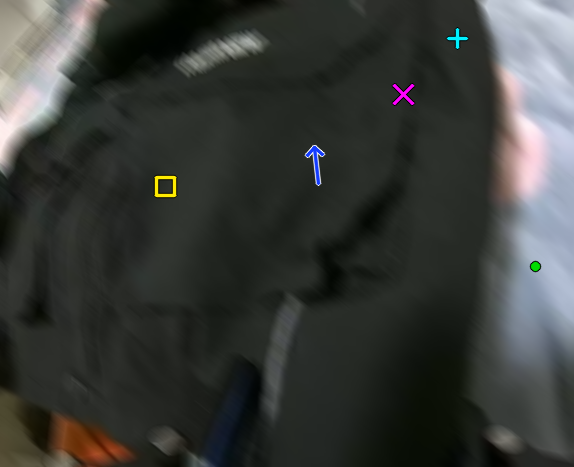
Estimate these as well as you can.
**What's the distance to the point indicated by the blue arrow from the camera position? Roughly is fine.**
It's roughly 0.16 m from the lens.

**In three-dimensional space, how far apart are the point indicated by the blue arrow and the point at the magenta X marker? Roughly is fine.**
I'd say 0.05 m.

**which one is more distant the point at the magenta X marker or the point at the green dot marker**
The point at the magenta X marker lies farther out.

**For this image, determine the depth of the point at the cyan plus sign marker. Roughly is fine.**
Estimated at 0.14 m.

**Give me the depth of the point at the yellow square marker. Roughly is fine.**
0.19 m from the camera.

